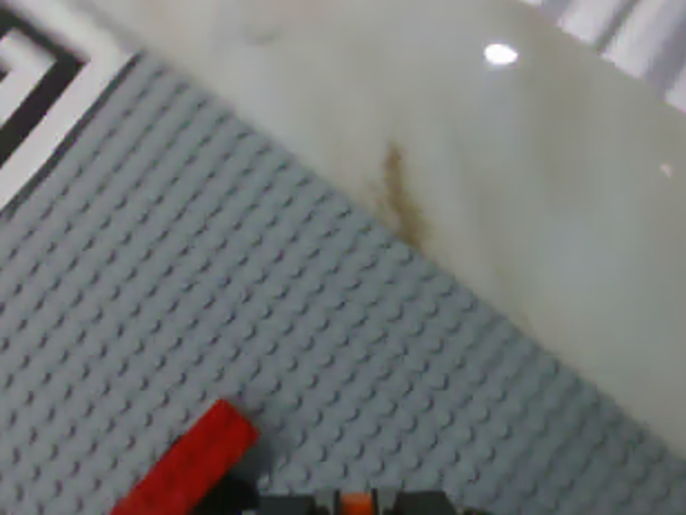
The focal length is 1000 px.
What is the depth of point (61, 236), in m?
0.295
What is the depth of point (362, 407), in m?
0.303
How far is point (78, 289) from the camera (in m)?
0.296
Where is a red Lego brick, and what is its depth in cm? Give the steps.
Pixel: (200, 458)
Edges: (162, 460), (202, 498)
Size in the image = sqrt((202 - 162)^2 + (498 - 460)^2) = 55 px
Actual size ≈ 1.6 cm
Depth = focal length * actual size / size in the image = 1000 * 1.6 / 55 = 29.1 cm
